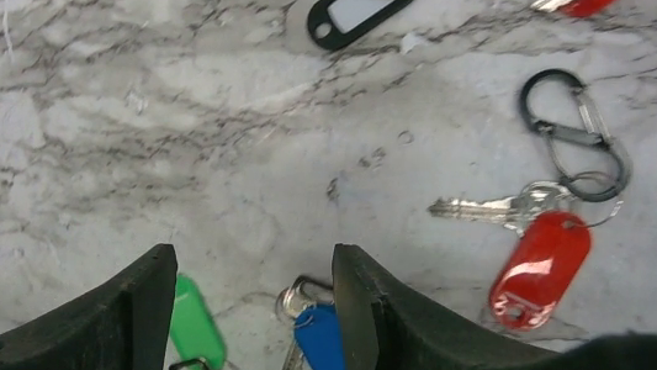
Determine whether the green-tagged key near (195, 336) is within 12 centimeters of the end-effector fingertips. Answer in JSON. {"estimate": true}
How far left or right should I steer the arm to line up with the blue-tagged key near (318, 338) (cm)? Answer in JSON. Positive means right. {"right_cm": 2.5}
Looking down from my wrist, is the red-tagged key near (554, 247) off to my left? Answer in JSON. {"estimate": false}
